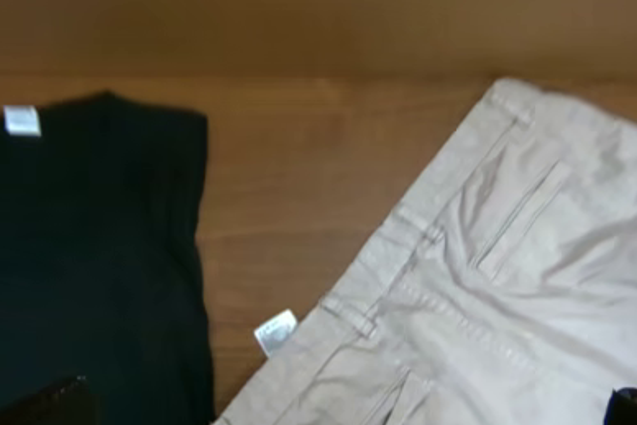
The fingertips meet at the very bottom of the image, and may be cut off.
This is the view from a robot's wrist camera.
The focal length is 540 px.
For the next grasp on the white label located at (273,332), shift left or shift right? Use a full sentence.
Relative to the end effector, the white label located at (273,332) falls on the left.
After going 10 cm forward, am I still short of the white label located at (273,332)? Answer yes or no.
yes
Which direction and how far sideways to align the fingertips with the black garment located at (40,292)? Use a full sentence.
The horizontal offset in the image from the tool tip to the black garment located at (40,292) is 26.8 cm to the left.
Tell me if the shorts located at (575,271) is further right than the fingers. Answer yes or no.
yes
From the fingertips, how far forward (along the gripper axis) is the black garment located at (40,292)? Use a full sentence.
The approach depth from the fingertips to the black garment located at (40,292) is about 30.6 cm.
